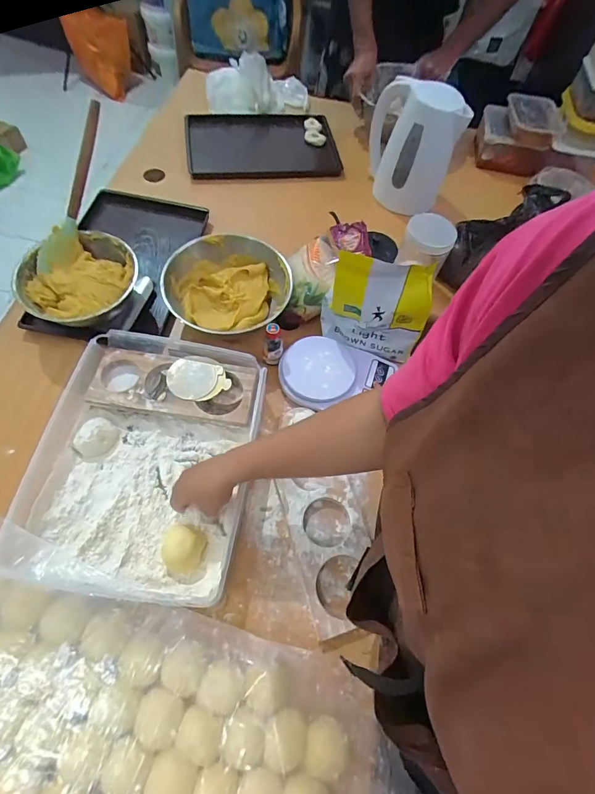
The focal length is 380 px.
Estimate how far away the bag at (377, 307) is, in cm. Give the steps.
Endpoints: (326, 293), (425, 326)
Physical span ≈ 16.6 cm
Span in the image = √((425 - 326)² + (326 - 293)²) = 104 px
Distance from the camera = focal length × physical span / span in the image = 380 × 16.6 / 104 = 60.7 cm
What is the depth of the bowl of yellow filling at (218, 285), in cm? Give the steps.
Endpoints: (160, 284), (293, 284)
Physical span ≈ 23.8 cm
Span in the image = 293 - 160 = 133 px
Distance from the camera = focal length × physical span / span in the image = 380 × 23.8 / 133 = 68.0 cm
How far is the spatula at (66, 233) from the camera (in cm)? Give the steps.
Endpoints: (100, 104), (40, 275)
Physical span ≈ 30.0 cm
Span in the image = √((100 - 40)² + (275 - 104)²) = 181 px
Distance from the camera = focal length × physical span / span in the image = 380 × 30.0 / 181 = 63.0 cm
